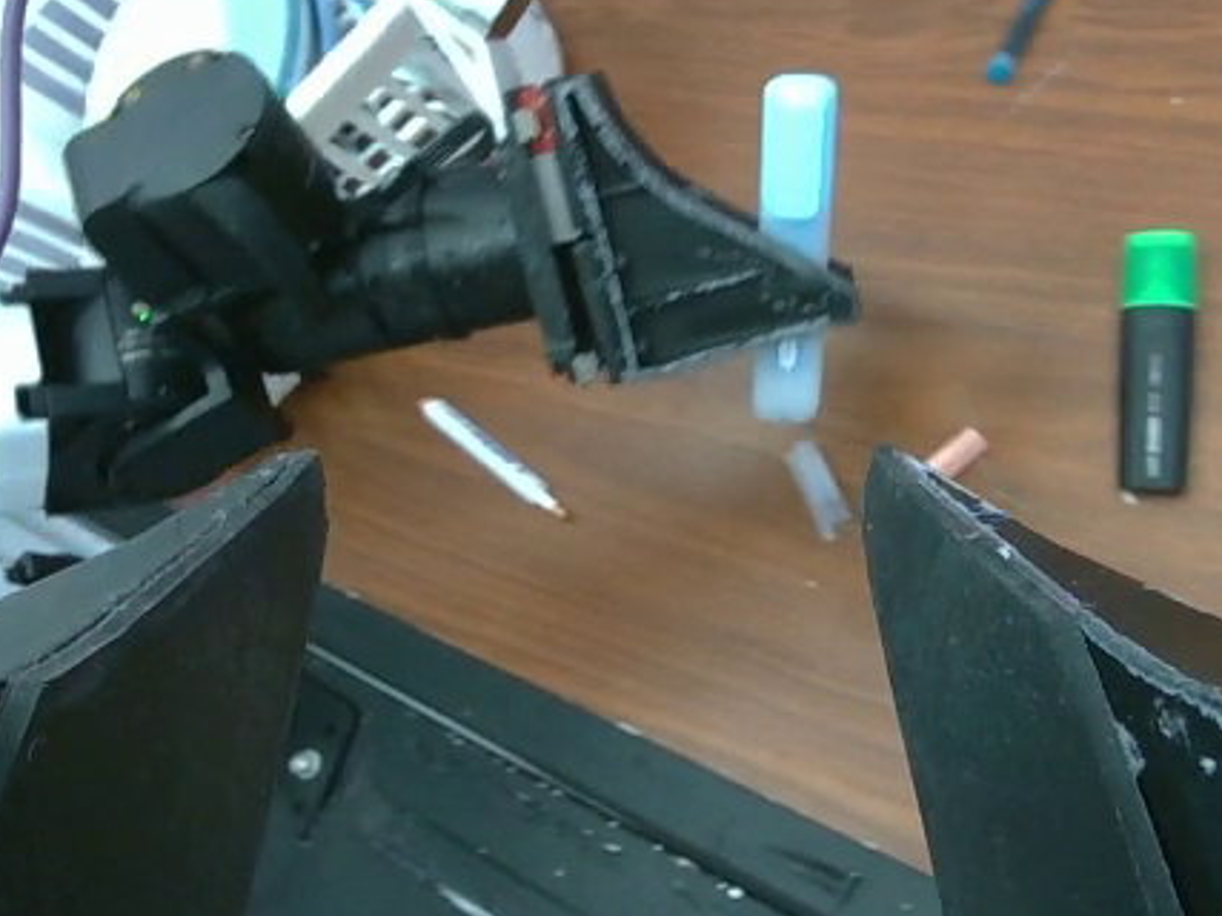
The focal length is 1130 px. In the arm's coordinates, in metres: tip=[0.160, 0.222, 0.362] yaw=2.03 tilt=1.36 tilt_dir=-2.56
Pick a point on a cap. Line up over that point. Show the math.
Cap: pixel (1157, 256)
Spot straight below the gripper: (1042, 746)
Error right in the image: about 0.077 m
Error up in the image: about 0.178 m
Image right, in the arm's axes = (cos(yaw), sin(yaw)) = (cos(2.03), sin(2.03)) = (-0.443, 0.896)
Image up, in the arm's axes = (-sin(yaw), cos(yaw)) = (-0.896, -0.443)
Move = error right * image right + error up * image up = 0.077 * (-0.443, 0.896) + 0.178 * (-0.896, -0.443) = (-0.194, -0.010) m
New position = tip + move = (0.160, 0.222) + (-0.194, -0.010) = (-0.034, 0.212) m
Distance to move = sqrt((-0.194)^2 + (-0.010)^2) = 0.194 m
Lined up before the move (within 0.02 m)? 0.194 >= 0.02, so no
